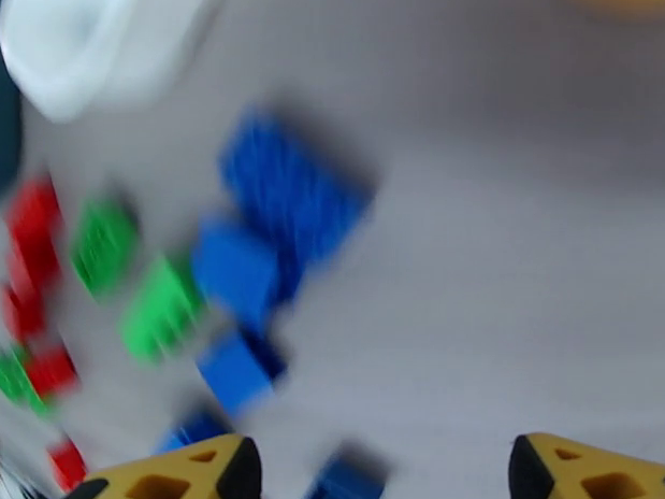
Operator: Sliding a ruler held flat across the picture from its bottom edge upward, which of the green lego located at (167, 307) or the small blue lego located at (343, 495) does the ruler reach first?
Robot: the small blue lego
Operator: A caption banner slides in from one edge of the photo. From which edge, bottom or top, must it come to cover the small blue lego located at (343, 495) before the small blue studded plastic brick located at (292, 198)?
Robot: bottom
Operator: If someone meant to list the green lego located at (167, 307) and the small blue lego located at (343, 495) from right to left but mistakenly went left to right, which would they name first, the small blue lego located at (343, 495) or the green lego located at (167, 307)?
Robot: the green lego
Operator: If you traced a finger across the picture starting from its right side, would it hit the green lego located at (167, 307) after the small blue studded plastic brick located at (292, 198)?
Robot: yes
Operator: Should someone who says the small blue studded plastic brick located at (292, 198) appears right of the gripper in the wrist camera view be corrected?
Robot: yes
